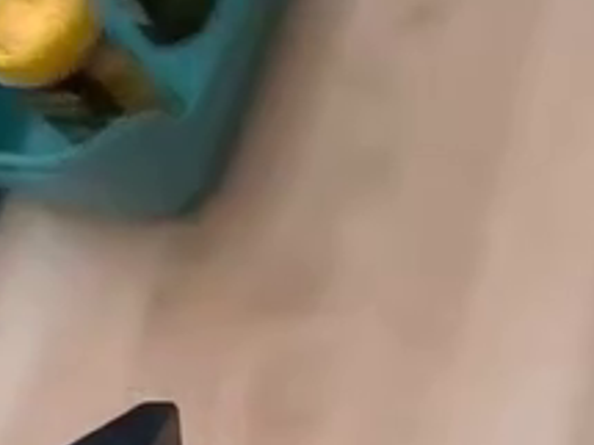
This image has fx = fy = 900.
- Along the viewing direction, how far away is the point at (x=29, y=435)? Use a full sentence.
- Relative to the camera, the point at (x=29, y=435) sits at a depth of 39.1 centimeters.
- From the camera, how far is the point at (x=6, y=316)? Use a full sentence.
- The estimated depth of the point at (x=6, y=316) from the camera is 42.7 centimeters.
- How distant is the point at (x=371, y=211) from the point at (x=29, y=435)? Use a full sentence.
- The 3D distance between the point at (x=29, y=435) and the point at (x=371, y=211) comes to 17.9 centimeters.
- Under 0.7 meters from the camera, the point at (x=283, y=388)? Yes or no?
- Yes.
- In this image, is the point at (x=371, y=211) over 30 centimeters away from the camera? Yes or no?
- Yes.
